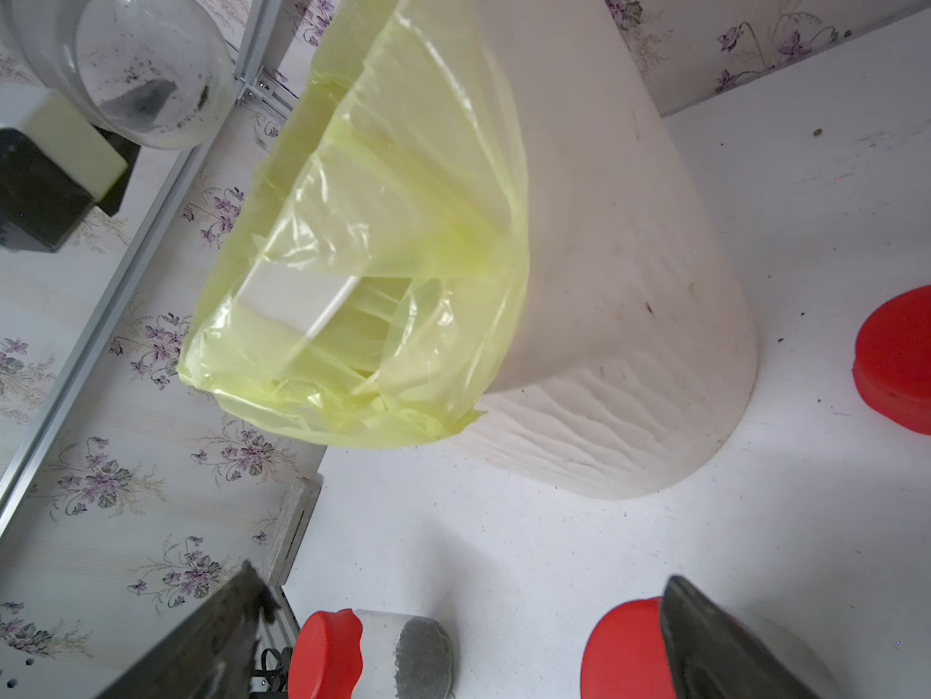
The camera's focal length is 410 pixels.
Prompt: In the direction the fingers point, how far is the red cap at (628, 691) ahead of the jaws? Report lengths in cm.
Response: About 2.6 cm along the axis.

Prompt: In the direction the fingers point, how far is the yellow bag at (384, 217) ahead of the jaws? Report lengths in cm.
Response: About 5.4 cm along the axis.

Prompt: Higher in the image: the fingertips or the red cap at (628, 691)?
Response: In the image, the fingertips appear higher than the red cap at (628, 691).

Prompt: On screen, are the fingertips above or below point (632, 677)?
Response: In the picture, the fingertips are above point (632, 677).

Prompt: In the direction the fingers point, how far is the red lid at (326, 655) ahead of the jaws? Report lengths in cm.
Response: About 12.2 cm along the axis.

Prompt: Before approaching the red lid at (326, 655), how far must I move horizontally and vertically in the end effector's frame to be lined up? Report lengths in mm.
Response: Shift 98 mm to the left and 232 mm down.

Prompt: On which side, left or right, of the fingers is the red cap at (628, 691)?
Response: Pretty sure it's right.

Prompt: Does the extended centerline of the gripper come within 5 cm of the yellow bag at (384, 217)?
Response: no

